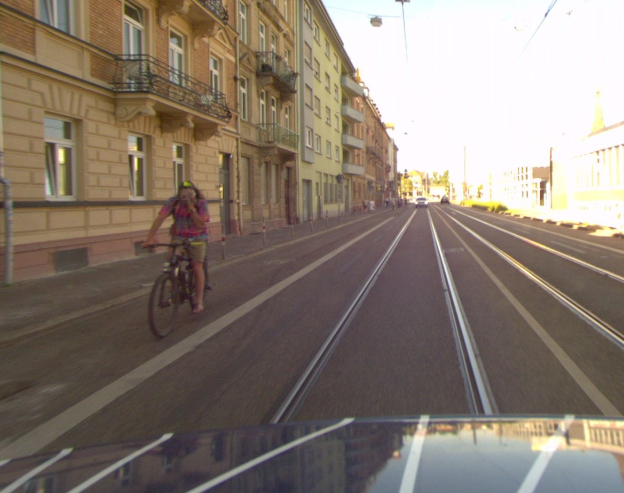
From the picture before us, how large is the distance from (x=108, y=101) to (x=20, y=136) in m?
2.46

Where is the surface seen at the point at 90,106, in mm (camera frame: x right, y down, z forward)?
(-4861, -3320, 11372)

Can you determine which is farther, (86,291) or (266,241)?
(266,241)

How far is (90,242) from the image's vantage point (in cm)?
1163

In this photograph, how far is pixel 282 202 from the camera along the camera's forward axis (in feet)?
79.5

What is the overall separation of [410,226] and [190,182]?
12.5 meters

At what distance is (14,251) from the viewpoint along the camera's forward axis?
9934mm

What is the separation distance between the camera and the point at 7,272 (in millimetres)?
9558

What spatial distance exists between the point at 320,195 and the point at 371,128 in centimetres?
3156

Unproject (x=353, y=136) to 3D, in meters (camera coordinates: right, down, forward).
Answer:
(4.36, -10.68, 41.15)

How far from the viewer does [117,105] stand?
39.1 ft

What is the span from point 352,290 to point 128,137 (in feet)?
27.4

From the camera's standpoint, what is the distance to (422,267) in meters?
9.90

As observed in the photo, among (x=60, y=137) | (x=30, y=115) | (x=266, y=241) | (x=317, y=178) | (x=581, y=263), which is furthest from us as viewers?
(x=317, y=178)

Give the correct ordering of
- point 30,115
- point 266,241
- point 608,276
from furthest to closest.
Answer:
1. point 266,241
2. point 30,115
3. point 608,276

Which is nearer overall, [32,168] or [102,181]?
[32,168]

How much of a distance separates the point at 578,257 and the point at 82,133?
12.3 m

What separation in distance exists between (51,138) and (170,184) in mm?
3668

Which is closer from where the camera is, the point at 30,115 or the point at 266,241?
the point at 30,115

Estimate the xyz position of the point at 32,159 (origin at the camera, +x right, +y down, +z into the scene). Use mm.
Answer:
(-5227, -1803, 10102)

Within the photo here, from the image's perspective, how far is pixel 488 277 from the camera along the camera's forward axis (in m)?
8.14

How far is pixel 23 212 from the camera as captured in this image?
390 inches

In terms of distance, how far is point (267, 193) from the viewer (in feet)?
74.4
